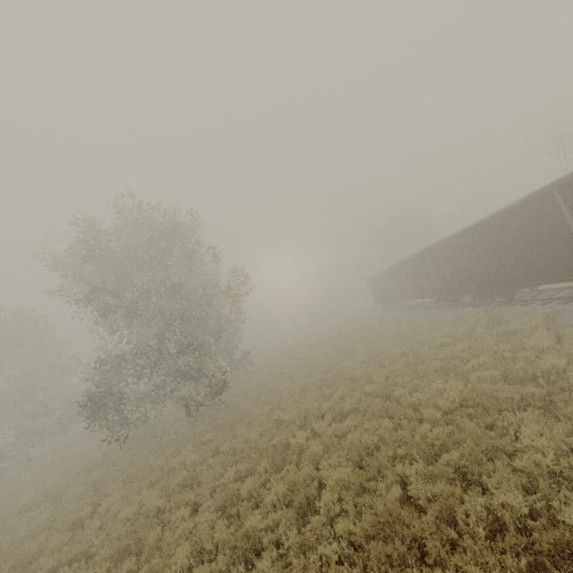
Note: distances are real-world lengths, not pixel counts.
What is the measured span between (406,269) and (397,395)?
56.1ft

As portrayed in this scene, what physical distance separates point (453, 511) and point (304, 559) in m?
2.76

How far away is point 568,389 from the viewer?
6.90 metres

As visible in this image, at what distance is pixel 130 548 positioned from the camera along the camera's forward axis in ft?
25.0

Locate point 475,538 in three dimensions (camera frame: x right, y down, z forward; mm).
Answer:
(2778, 3697, 4203)

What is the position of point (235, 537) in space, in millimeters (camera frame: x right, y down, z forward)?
(-1108, 5407, 6168)

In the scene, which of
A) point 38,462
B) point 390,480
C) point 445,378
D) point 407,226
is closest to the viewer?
point 390,480

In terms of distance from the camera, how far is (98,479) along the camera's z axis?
14672 mm

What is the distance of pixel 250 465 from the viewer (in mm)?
9602

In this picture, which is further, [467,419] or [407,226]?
[407,226]

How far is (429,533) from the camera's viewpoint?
181 inches

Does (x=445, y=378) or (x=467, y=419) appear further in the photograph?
(x=445, y=378)

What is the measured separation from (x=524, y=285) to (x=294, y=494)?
13.6m

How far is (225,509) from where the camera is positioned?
8023mm

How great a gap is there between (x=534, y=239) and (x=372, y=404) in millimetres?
9710

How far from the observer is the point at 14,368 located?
2992 centimetres

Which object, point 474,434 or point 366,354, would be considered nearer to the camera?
point 474,434

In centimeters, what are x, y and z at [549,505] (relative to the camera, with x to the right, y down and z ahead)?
(436, 364, 476)

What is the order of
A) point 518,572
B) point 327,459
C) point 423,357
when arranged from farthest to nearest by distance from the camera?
point 423,357, point 327,459, point 518,572

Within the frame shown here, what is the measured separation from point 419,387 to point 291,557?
7.29 m

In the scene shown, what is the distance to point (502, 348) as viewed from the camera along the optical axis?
10891 millimetres
